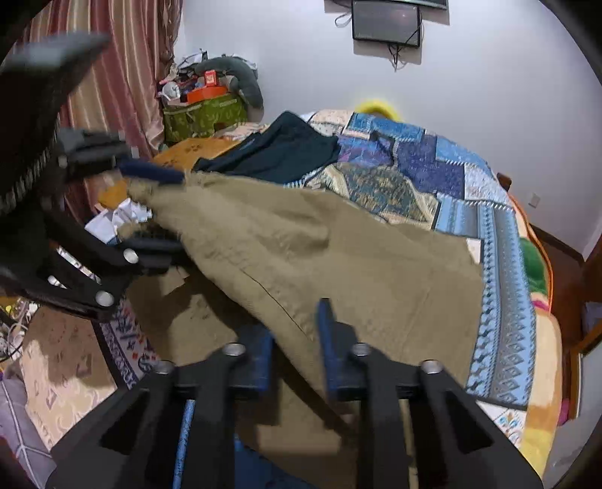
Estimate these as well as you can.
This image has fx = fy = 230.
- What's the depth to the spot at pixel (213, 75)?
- About 120 cm.
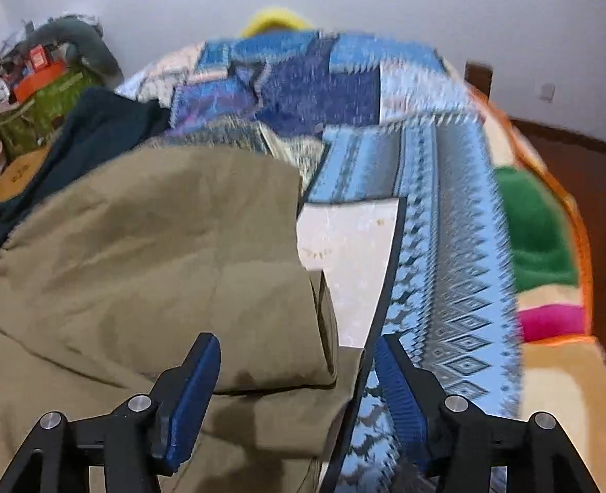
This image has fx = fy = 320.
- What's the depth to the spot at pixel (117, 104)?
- About 43 cm.
